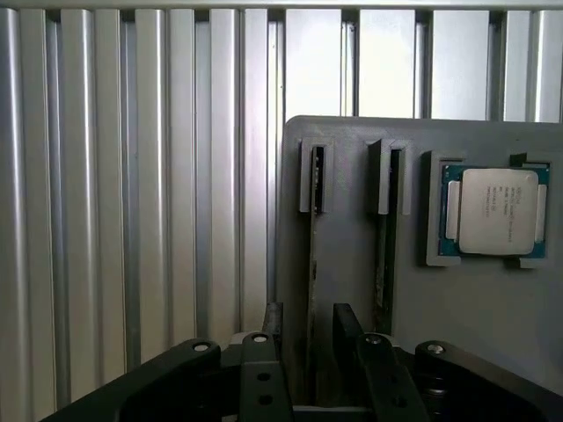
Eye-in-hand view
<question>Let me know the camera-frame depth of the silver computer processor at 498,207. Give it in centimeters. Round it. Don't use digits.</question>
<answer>Seventeen centimetres.</answer>
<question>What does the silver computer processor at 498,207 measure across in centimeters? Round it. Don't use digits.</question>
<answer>Four centimetres.</answer>
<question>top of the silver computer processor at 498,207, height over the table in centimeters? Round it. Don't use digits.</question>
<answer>Two centimetres.</answer>
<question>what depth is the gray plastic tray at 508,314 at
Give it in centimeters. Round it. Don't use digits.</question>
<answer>Eighteen centimetres.</answer>
